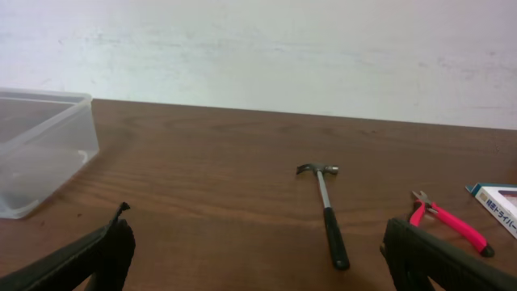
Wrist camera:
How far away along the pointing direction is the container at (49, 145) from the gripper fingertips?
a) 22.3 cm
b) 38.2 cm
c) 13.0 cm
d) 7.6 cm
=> a
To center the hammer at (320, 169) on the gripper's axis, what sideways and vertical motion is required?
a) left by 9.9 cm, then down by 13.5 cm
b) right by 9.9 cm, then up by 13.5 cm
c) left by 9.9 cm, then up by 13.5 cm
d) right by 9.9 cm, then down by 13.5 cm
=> d
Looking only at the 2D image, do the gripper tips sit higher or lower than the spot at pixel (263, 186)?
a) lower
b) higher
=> a
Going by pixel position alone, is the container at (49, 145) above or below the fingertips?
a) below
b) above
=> b
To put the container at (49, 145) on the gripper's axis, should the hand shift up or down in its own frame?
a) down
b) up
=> a
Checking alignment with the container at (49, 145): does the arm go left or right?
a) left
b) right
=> a
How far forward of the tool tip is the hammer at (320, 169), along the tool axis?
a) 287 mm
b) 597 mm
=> a
